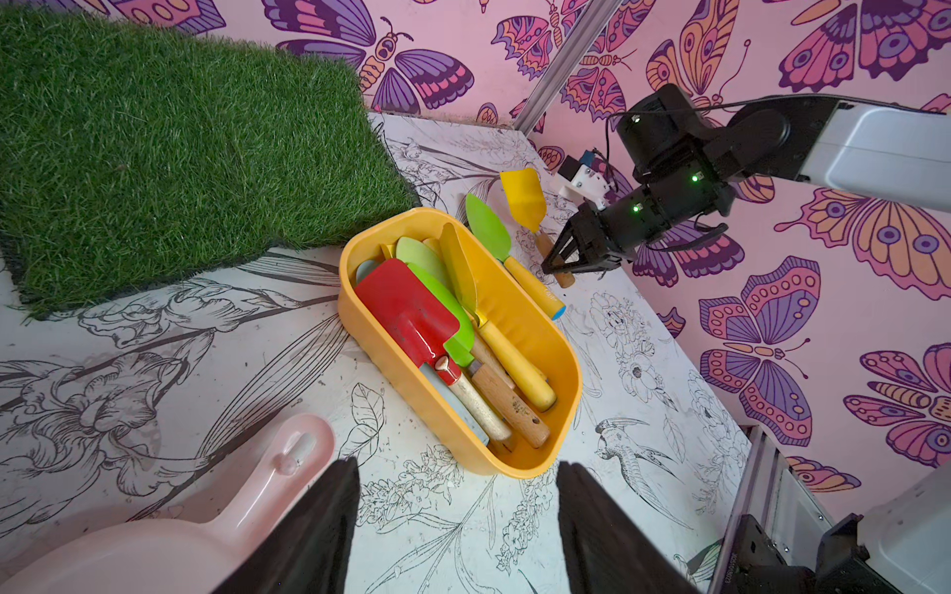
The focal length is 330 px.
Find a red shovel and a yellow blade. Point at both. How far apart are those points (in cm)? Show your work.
Red shovel: pixel (417, 320), depth: about 29.0 cm
Yellow blade: pixel (520, 182), depth: about 51.2 cm
Gap in the image plane: about 22.2 cm
Depth gap = 51.2 - 29.0 = 22.2 cm
Straight-line distance = sqrt(gap in the image plane^2 + depth gap^2) = sqrt(22.2^2 + 22.2^2) = 31.4 cm
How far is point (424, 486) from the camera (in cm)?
27.7
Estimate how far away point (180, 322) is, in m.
0.252
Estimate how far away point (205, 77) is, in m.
0.320
